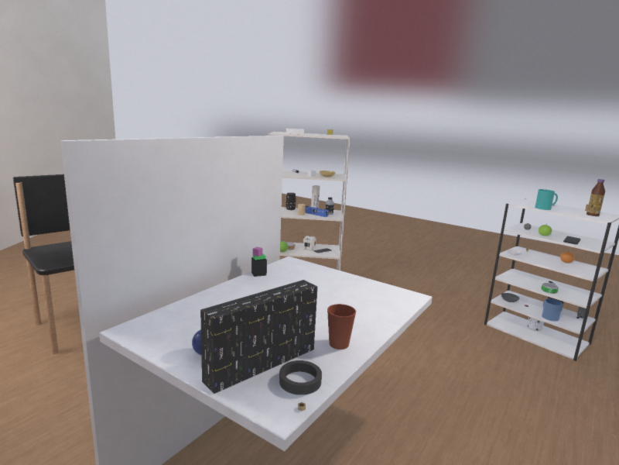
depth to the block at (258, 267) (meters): 1.583
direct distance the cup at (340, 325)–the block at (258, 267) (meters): 0.569
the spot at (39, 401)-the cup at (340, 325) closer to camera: cup at (340, 325)
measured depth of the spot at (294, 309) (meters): 1.031
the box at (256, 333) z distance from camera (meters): 0.966
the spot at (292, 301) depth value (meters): 1.019
